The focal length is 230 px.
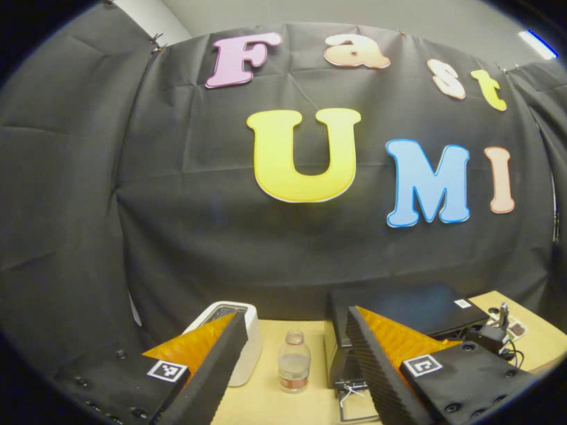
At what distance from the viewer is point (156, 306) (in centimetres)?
70.4

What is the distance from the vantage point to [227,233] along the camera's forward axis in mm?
664

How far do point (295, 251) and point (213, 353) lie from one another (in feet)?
1.891

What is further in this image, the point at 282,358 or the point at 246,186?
the point at 246,186

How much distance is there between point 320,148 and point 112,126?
769mm

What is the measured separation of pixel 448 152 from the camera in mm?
590

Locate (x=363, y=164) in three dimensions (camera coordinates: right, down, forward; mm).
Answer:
(242, -168, 631)

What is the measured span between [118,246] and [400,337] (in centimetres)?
82.6

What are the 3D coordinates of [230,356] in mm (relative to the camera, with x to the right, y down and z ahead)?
(-31, 95, 100)

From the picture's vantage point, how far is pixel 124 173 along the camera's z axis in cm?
65.8

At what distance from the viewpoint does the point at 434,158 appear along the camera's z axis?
1.995 ft

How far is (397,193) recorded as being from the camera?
627 millimetres

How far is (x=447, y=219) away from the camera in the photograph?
0.612 m

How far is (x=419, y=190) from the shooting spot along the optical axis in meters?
0.616

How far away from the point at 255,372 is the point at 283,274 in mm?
351

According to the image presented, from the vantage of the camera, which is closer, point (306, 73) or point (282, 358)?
point (282, 358)

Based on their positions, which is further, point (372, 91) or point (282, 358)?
point (372, 91)

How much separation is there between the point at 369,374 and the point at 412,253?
68.4 centimetres

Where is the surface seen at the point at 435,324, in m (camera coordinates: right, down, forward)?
(0.296, 0.249, 0.304)

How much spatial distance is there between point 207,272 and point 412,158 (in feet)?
2.623

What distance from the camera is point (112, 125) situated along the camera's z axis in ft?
1.894
